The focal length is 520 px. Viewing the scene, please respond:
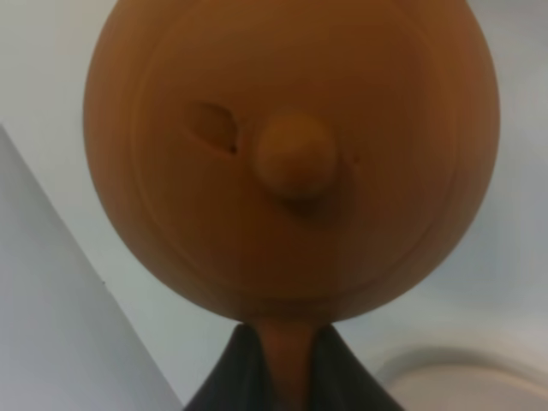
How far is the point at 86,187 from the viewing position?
0.870ft

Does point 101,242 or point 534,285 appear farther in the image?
point 101,242

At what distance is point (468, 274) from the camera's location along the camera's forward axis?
0.219 meters

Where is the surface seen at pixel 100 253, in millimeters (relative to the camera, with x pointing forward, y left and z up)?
(291, 99, -25)

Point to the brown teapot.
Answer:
[180, 215]

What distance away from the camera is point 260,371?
9.8 cm

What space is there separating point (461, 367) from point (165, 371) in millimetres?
178

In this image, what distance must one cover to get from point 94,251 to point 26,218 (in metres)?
0.039

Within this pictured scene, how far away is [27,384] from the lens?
291 mm

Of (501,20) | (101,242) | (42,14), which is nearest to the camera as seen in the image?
(501,20)

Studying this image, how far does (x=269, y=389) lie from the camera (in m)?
0.100

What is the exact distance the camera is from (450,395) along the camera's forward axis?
245 millimetres

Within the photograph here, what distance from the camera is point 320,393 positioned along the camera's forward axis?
9.8 cm

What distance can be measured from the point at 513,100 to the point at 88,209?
0.207m

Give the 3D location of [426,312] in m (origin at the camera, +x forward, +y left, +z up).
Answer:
(0.241, -0.068, -0.048)

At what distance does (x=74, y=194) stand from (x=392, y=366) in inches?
7.25

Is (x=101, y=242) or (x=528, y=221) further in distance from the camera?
(x=101, y=242)

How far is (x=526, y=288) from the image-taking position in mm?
211
